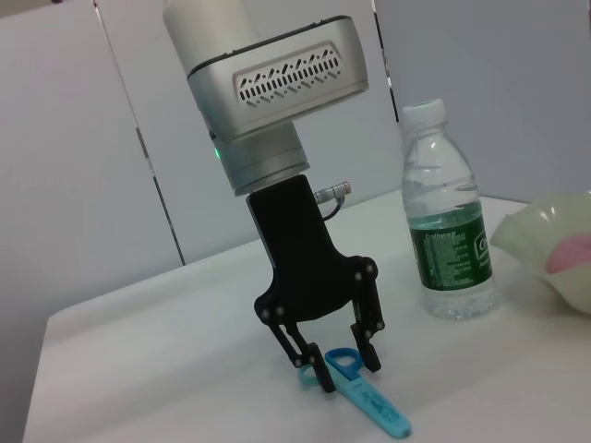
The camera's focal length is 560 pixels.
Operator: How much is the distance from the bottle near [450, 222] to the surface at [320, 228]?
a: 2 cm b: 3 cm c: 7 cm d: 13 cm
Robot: d: 13 cm
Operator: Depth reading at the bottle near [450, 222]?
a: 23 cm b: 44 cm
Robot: b: 44 cm
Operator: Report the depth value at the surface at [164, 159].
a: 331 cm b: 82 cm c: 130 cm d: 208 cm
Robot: b: 82 cm
